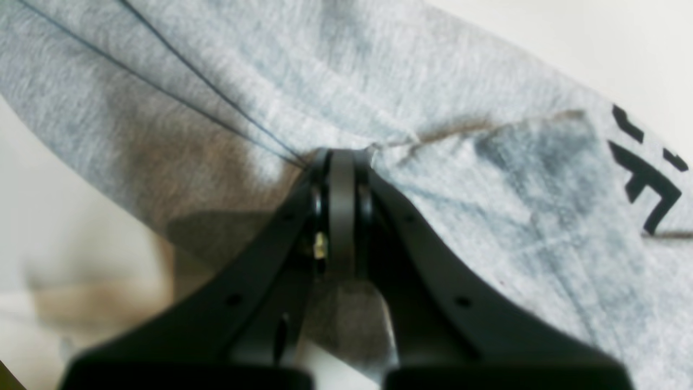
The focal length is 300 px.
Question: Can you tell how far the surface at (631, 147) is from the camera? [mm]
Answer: 122 millimetres

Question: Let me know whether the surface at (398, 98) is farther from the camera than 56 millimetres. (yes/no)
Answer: yes

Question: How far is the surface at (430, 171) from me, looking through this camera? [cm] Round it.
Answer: 11 centimetres

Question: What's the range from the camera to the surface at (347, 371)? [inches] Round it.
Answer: 4 inches

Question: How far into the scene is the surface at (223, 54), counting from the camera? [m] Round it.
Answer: 0.11 metres

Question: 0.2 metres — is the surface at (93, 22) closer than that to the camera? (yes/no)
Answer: yes

